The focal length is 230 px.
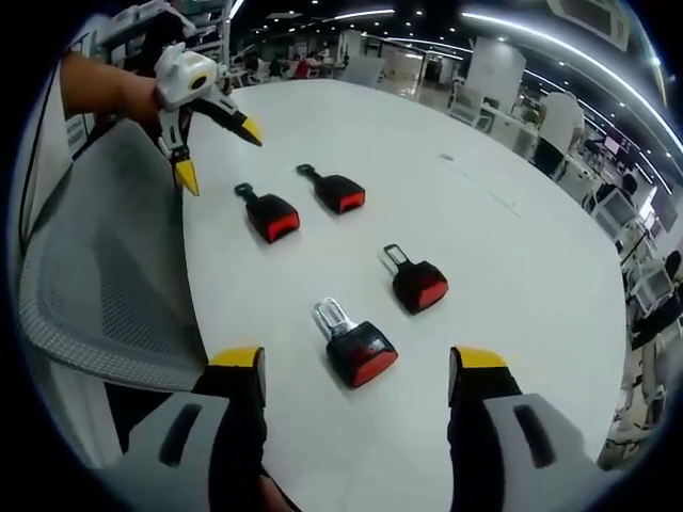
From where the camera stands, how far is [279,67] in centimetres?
307.2

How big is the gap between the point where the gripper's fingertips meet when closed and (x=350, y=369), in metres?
0.056

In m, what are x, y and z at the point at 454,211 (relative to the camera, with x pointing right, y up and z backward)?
(0.204, 0.086, -0.394)

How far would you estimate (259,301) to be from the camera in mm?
227

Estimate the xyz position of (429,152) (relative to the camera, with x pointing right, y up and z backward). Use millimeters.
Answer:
(239, 304, -580)

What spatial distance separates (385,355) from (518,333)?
206mm

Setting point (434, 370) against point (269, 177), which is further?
point (269, 177)

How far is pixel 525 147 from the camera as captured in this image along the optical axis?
2.078 m

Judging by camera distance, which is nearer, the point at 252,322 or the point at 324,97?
the point at 252,322

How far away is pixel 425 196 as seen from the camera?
415mm

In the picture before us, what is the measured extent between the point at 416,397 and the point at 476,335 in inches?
4.27

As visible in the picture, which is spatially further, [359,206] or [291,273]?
[359,206]

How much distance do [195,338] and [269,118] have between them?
700mm

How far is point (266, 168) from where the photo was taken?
1.354 feet

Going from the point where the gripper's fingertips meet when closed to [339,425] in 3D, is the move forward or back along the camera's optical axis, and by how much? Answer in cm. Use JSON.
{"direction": "forward", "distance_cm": 3.0}

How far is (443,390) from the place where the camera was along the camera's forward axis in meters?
0.182

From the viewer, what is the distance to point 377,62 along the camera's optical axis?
3.641ft

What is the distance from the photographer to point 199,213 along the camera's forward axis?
305mm

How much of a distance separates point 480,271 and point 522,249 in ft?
0.543

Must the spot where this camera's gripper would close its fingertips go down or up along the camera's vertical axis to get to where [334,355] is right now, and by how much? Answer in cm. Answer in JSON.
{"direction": "down", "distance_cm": 2.4}

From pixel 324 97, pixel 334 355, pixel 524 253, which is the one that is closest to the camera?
pixel 334 355

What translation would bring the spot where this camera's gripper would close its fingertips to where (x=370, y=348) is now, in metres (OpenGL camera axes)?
(0.016, -0.016, -0.056)

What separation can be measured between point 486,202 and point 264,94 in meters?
1.134

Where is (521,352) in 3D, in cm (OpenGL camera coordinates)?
(22.8, -12.6, -21.2)

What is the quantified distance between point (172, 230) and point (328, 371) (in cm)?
30.6

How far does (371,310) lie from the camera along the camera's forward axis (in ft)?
0.780

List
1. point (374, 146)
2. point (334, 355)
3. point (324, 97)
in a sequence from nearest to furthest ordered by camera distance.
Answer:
point (334, 355) → point (374, 146) → point (324, 97)
